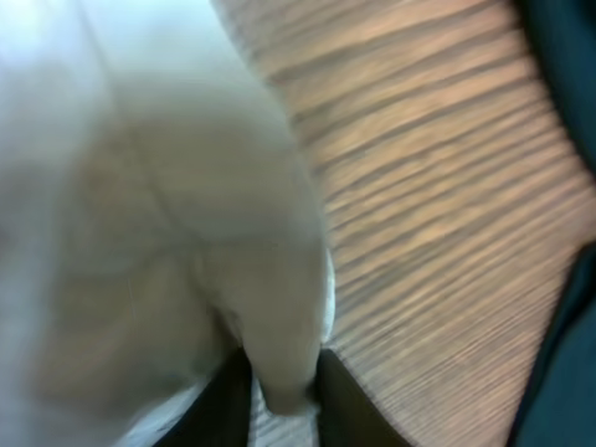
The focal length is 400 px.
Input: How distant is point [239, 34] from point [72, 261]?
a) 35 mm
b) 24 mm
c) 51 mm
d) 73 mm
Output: d) 73 mm
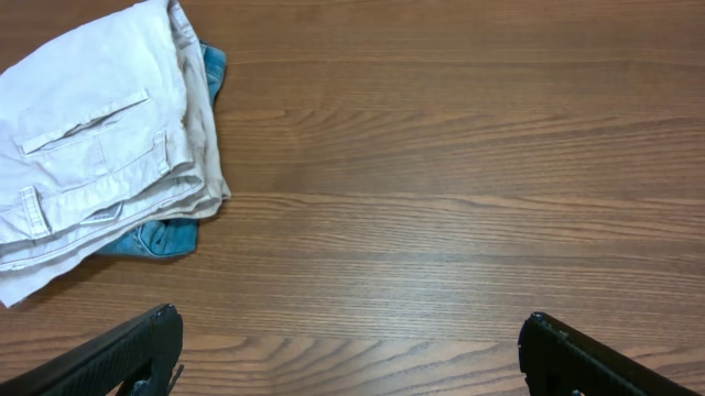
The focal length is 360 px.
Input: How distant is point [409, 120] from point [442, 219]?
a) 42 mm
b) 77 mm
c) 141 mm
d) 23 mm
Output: c) 141 mm
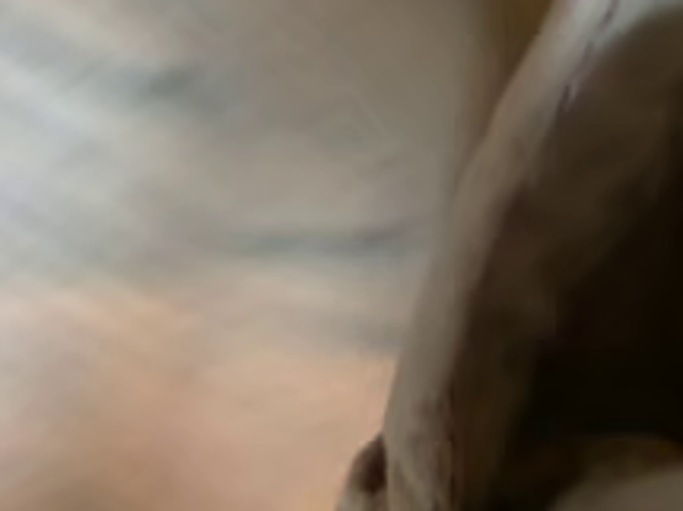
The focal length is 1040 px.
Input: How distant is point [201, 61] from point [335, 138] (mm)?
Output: 21 mm.
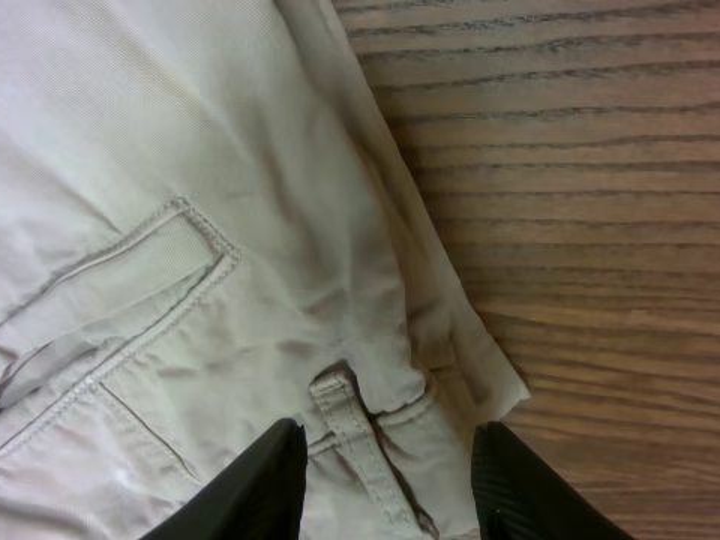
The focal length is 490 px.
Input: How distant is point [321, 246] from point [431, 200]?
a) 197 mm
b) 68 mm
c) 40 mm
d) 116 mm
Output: c) 40 mm
